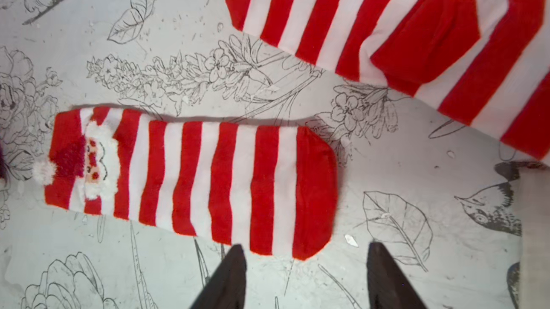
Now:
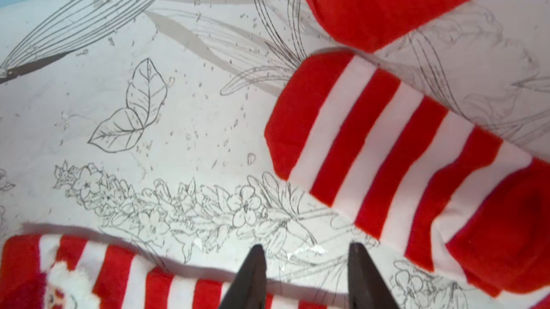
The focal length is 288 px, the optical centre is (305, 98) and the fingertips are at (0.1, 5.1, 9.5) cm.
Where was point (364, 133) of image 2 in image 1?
out of view
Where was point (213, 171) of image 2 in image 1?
[193, 42]
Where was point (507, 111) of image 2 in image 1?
out of view
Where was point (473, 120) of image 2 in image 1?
out of view
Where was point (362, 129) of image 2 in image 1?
out of view
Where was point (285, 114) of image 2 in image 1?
out of view
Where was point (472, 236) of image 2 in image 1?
[390, 45]
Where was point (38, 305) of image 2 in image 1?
[80, 160]
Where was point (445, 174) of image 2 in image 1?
[370, 2]
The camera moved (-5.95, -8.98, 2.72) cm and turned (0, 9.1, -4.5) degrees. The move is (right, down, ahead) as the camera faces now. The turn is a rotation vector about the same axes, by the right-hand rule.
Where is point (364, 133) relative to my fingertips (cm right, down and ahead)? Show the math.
In image 1: out of view, so can't triangulate
Depth ≈ 15.6 cm
Right of the camera = (x - centre x) × depth / focal length = (364 - 305) × 15.6 / 288 = 3.2 cm
Down from the camera = (y - centre y) × depth / focal length = (133 - 98) × 15.6 / 288 = 1.9 cm
Offset = (right, down, depth) - fingertips = (3.2, 1.9, 15.6) - (0.1, 5.1, 9.5) = (3.1, -3.2, 6.1) cm
Would closing now pinch that exact spot? no
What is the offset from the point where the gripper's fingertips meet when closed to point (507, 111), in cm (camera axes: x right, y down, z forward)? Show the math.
In image 1: out of view, so can't triangulate
Depth ≈ 15.5 cm
Right of the camera = (x - centre x) × depth / focal length = (507 - 305) × 15.5 / 288 = 10.9 cm
Down from the camera = (y - centre y) × depth / focal length = (111 - 98) × 15.5 / 288 = 0.7 cm
Offset = (right, down, depth) - fingertips = (10.9, 0.7, 15.5) - (0.1, 5.1, 9.5) = (10.8, -4.4, 6.0) cm
Would closing now pinch that exact spot? no
